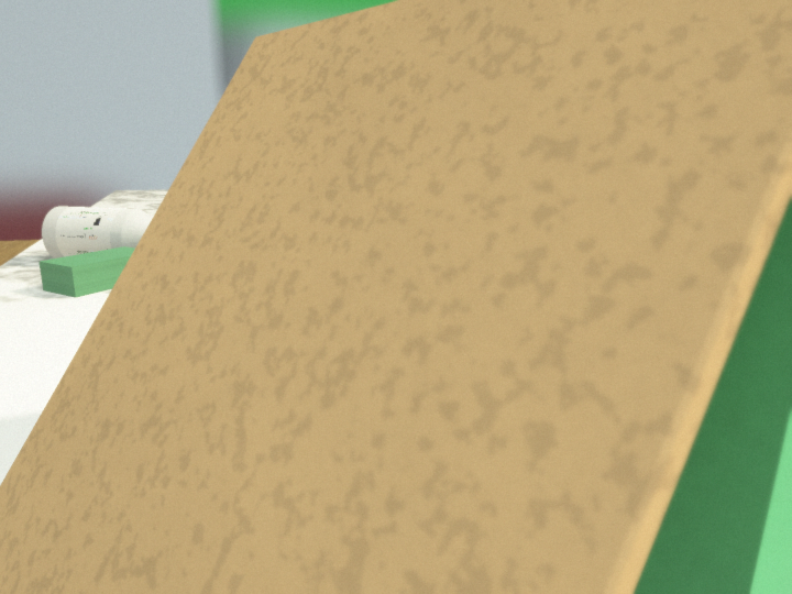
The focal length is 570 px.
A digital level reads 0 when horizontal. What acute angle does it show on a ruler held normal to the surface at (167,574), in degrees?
34

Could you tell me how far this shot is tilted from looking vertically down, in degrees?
75

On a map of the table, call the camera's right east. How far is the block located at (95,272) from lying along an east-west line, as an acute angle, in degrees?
63

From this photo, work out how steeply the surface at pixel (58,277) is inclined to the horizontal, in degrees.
90

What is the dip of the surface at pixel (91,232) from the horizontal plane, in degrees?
75

